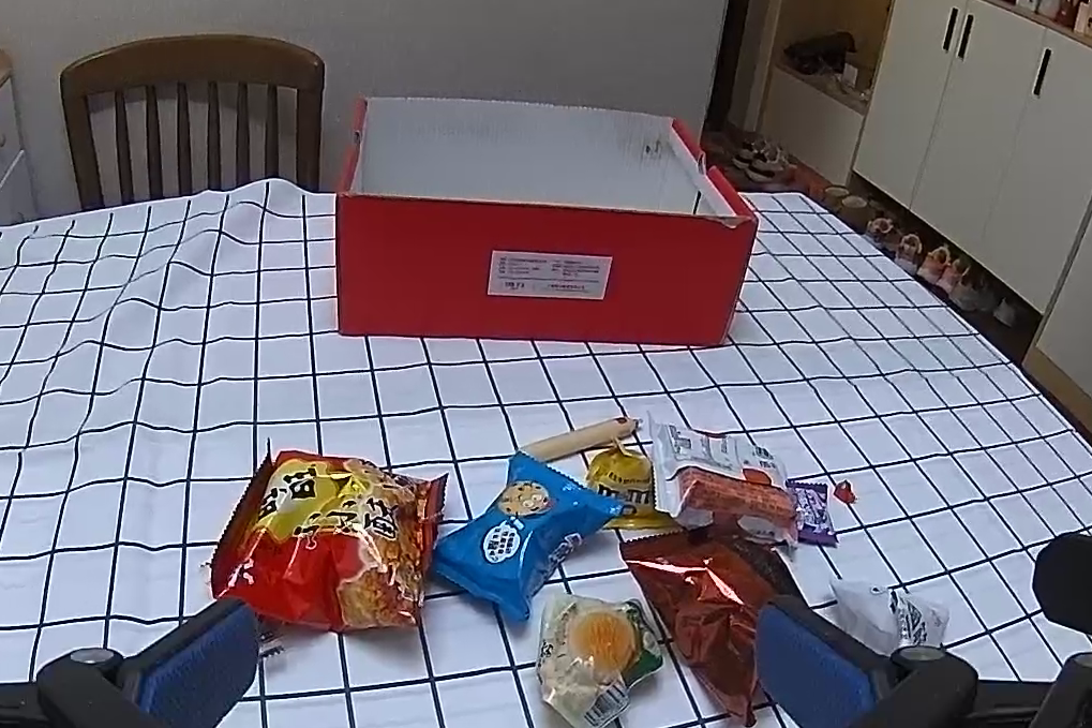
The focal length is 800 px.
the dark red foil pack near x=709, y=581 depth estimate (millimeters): 341
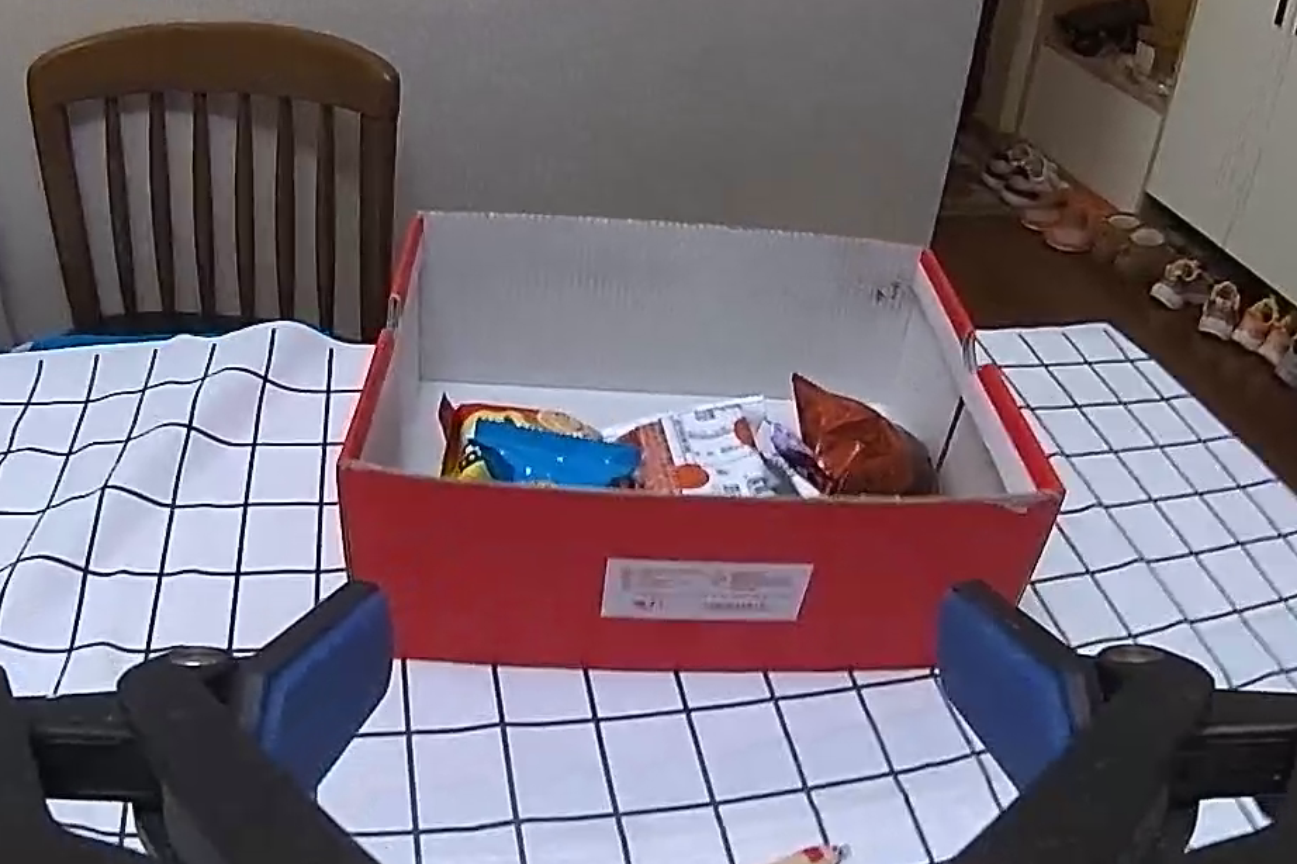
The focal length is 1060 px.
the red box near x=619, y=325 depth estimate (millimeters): 584
